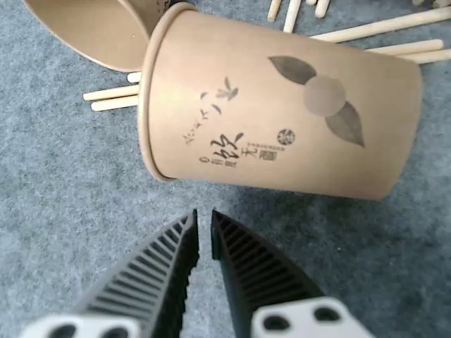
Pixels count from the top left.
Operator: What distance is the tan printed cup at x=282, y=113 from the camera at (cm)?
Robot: 9.1 centimetres
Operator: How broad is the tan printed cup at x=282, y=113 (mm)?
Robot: 50 millimetres
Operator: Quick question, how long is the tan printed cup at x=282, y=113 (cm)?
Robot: 8.1 centimetres
